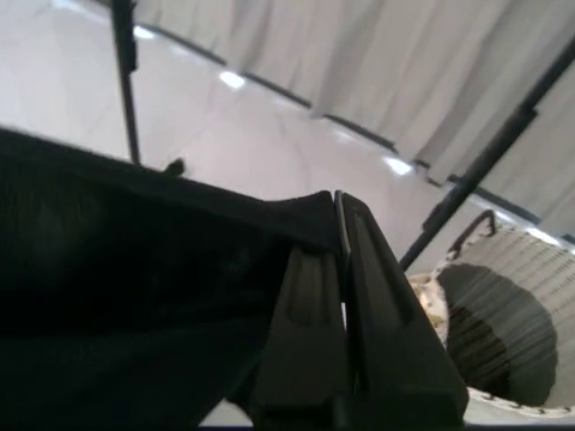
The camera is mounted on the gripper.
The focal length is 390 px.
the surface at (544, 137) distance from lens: 1.34 metres
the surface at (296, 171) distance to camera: 1.42 metres
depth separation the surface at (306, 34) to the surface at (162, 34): 0.23 metres
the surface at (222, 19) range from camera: 1.56 metres
